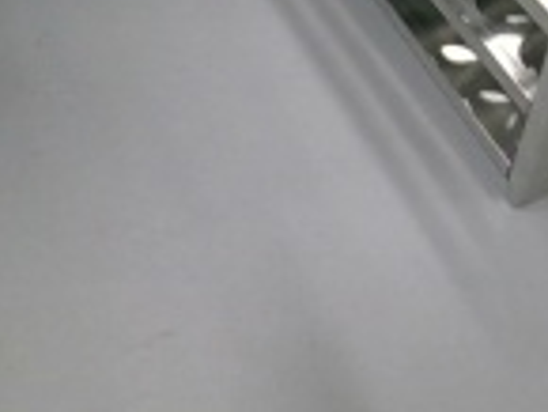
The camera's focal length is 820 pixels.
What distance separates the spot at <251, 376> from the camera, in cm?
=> ~23.1 cm
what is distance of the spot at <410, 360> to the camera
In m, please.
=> ~0.229 m
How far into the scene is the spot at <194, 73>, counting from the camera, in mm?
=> ~290 mm
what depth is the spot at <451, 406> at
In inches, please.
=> ~8.7 in
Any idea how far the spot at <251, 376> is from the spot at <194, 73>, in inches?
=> ~4.5 in
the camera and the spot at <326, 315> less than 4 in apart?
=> no
